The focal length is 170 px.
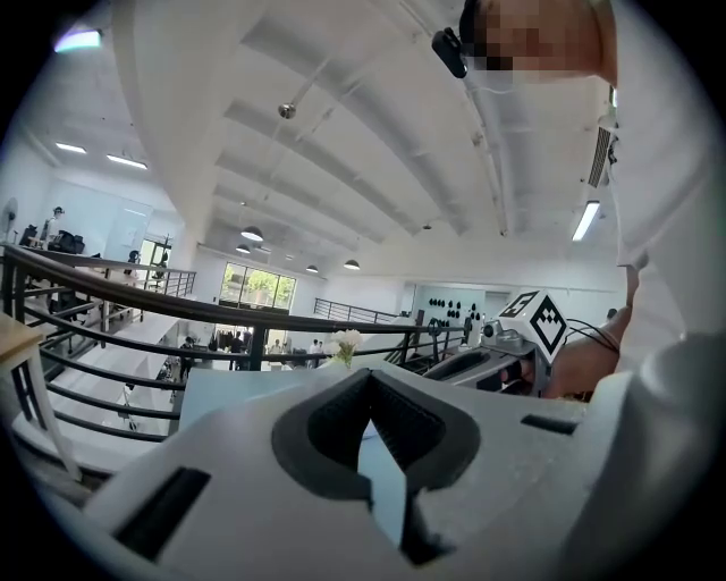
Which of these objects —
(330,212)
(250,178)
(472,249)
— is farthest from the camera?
(330,212)

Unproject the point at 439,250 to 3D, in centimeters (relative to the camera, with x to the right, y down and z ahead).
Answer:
(222.9, -108.9, 486.8)

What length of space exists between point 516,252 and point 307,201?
559.1 cm

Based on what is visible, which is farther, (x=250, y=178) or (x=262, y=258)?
(x=262, y=258)

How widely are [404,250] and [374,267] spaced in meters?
1.26

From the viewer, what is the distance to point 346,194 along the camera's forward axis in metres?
4.04

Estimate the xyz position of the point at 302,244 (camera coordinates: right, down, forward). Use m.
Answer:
(-2.554, -1.700, 6.624)

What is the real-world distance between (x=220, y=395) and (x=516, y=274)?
5.08 meters

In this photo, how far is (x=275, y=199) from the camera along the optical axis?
14.058ft

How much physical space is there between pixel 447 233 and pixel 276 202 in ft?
17.05

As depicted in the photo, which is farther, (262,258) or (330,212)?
(262,258)

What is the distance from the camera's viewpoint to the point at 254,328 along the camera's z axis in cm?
74.7

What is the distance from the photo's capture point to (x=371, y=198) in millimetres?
3890

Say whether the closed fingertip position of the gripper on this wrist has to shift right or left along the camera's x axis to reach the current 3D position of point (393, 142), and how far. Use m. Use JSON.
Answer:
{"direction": "right", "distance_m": 0.417}

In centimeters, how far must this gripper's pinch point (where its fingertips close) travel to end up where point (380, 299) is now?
569.3

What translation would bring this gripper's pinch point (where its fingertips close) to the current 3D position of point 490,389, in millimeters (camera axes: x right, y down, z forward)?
(128, 59, 35)

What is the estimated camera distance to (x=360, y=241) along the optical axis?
260.46 inches

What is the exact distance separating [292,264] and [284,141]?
4.79m

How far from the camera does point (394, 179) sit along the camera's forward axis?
327.6 cm

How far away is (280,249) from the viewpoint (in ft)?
20.57

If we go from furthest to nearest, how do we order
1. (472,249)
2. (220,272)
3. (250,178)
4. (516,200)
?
(220,272) → (472,249) → (250,178) → (516,200)

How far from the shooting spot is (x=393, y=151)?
87.91 inches

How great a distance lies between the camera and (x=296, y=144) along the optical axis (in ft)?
8.18

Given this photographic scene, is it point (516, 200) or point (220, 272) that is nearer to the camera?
point (516, 200)

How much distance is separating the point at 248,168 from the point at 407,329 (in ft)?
15.66

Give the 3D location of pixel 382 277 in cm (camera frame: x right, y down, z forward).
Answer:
(61.1, -31.4, 595.4)

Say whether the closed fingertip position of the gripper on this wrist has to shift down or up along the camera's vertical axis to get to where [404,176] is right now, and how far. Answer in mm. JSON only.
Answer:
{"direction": "up", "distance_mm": 2292}
